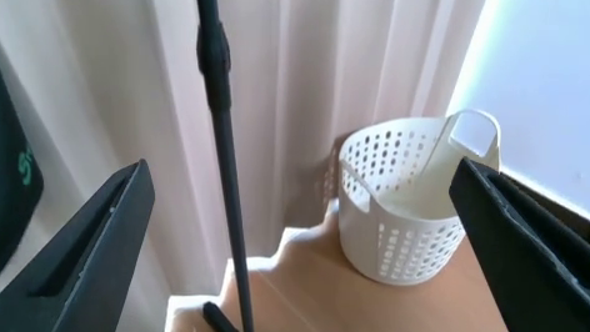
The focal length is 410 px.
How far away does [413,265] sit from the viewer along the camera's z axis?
3.505 feet

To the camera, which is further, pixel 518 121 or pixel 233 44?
pixel 518 121

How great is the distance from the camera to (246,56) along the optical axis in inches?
30.27

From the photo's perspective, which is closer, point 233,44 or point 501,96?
point 233,44

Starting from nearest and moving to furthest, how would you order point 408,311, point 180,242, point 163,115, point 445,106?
point 163,115
point 180,242
point 408,311
point 445,106

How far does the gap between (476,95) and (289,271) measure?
831 millimetres

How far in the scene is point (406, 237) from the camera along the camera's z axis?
975 millimetres

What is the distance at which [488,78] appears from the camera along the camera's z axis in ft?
4.32

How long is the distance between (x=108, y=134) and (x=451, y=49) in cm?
98.1

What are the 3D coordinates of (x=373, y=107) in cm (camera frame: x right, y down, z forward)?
(21.2, -15.9, 115.0)

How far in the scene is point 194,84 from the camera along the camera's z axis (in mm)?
732

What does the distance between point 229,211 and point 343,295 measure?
675mm

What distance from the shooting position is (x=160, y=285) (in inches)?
38.52

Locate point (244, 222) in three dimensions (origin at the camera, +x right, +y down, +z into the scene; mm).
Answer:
(-136, 150, 1071)

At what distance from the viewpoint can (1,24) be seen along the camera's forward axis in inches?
18.78

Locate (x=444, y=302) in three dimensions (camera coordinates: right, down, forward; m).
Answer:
(0.418, 0.386, 1.148)

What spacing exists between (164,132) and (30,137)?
20.9 centimetres

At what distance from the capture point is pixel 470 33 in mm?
1248

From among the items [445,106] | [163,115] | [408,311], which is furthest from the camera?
[445,106]

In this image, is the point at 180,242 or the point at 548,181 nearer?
the point at 180,242

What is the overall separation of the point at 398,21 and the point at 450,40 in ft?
0.89

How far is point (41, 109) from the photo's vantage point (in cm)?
54.8

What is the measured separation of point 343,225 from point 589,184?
2.370 ft
